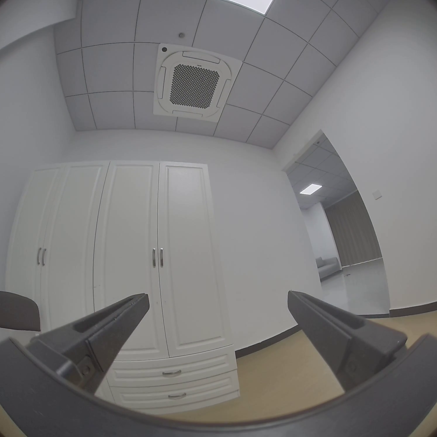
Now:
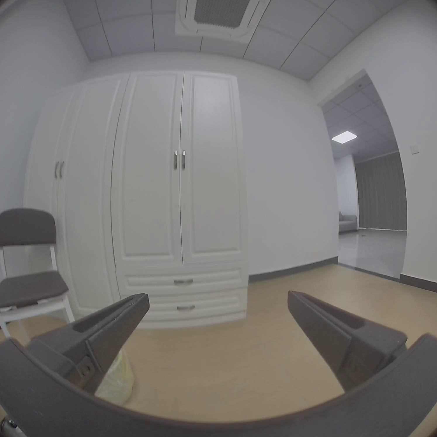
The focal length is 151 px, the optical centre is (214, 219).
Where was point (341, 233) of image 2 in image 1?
[325, 279]
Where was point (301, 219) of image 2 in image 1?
[282, 284]
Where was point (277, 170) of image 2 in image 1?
[252, 243]
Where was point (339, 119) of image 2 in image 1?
[303, 175]
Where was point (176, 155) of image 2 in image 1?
[154, 251]
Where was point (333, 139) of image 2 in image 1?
[300, 193]
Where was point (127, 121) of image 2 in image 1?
[106, 214]
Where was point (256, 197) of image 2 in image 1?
[235, 272]
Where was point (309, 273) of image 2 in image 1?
[299, 334]
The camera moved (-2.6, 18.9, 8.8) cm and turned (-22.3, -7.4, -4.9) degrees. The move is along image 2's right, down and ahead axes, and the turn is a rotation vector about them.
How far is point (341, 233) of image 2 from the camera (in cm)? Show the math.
Match in image 1: (325, 279)
Lens distortion: too large to triangulate
Depth by eye ≈ 425.7 cm
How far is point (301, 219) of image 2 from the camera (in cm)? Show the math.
Match in image 1: (282, 284)
Lens distortion: too large to triangulate
Depth by eye ≈ 163.1 cm
